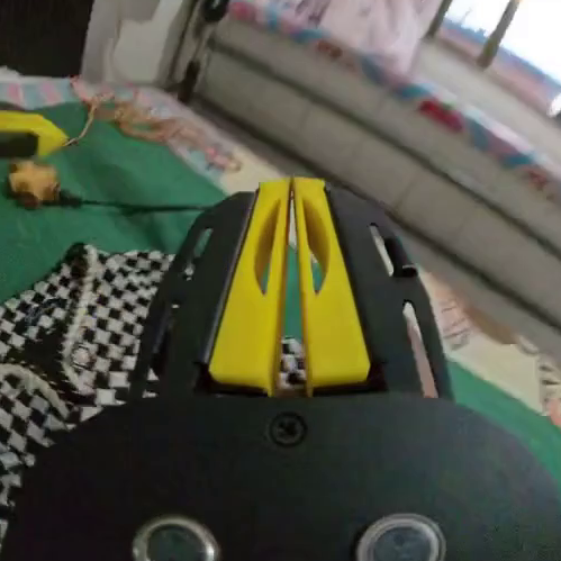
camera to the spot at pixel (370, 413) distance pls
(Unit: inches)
2.2
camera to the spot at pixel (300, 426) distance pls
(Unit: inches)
2.2
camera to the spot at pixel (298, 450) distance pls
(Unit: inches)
2.1
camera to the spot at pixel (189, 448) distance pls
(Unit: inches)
2.1
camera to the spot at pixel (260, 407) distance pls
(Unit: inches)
2.3
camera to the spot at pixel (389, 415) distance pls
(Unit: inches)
2.2
